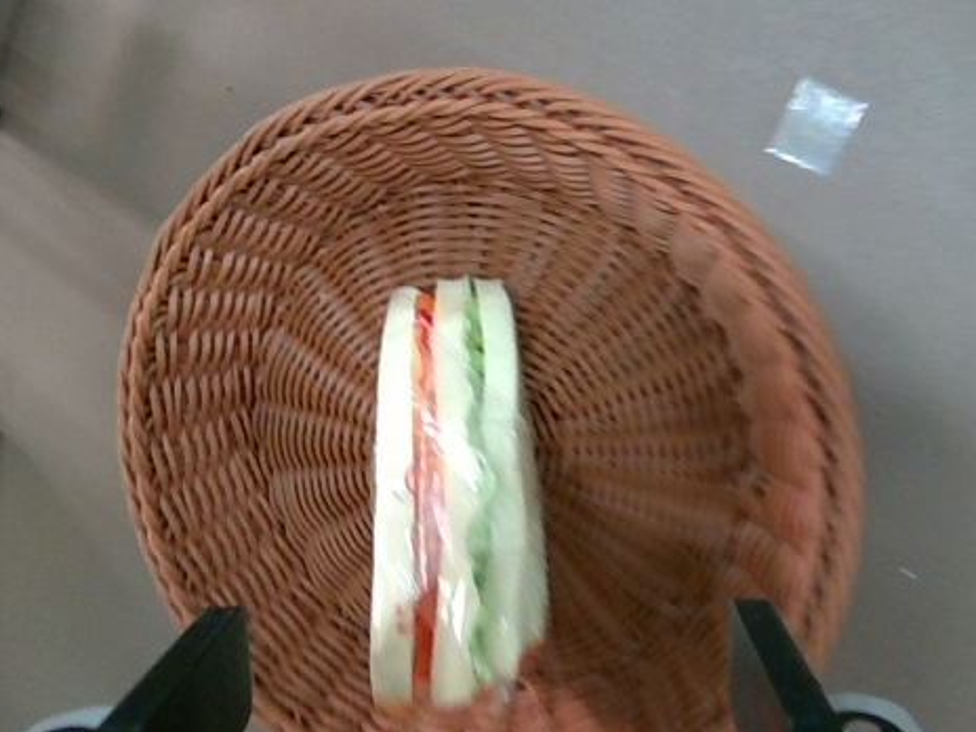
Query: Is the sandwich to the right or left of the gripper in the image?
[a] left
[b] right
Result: [a]
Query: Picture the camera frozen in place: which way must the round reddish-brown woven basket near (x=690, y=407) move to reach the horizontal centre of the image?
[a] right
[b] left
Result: [b]
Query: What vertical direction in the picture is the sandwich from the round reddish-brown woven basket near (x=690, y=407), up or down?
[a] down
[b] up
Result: [a]
